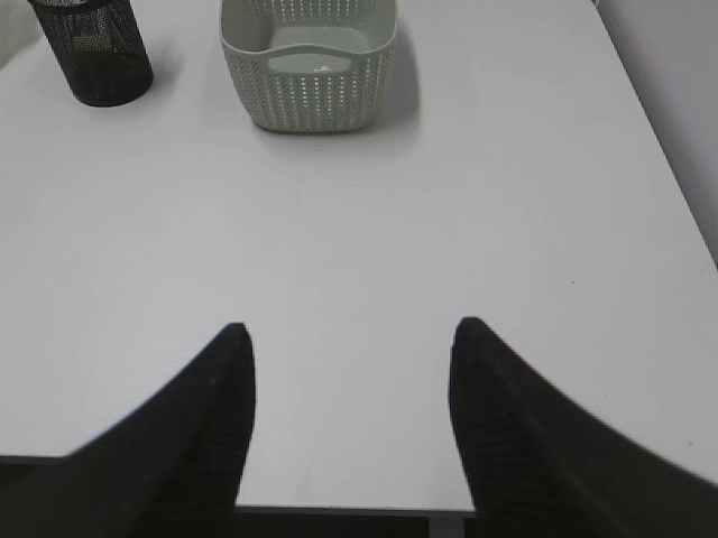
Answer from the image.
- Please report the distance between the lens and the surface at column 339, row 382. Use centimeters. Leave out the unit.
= 34.5
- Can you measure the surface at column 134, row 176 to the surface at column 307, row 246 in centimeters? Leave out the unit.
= 16.4
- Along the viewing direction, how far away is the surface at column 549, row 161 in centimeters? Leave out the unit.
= 47.0
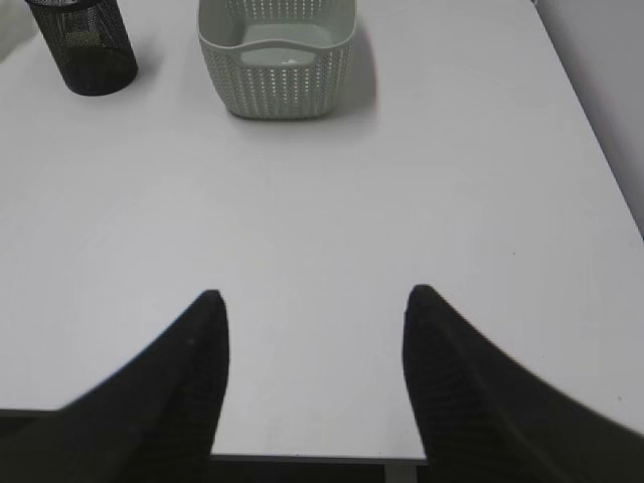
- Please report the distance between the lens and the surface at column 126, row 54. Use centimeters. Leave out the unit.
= 51.3
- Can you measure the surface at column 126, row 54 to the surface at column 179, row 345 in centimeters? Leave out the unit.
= 49.8
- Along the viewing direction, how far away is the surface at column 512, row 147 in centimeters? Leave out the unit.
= 46.8
